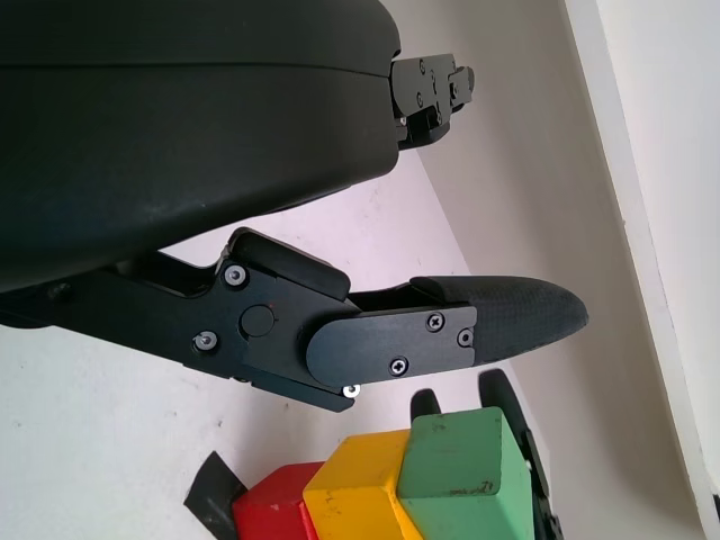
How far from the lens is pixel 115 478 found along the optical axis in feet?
0.40

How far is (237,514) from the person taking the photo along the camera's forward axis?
0.15 meters

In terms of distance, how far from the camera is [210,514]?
14.3 cm

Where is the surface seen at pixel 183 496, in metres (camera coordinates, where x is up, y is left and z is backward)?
(-0.072, 0.055, -0.138)

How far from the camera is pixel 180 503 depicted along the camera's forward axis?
136 millimetres

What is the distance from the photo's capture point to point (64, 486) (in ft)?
0.37

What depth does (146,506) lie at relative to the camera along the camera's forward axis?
0.13m

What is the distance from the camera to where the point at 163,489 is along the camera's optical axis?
0.436 feet

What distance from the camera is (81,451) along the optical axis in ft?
0.38

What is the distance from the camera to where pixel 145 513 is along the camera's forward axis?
0.416 ft
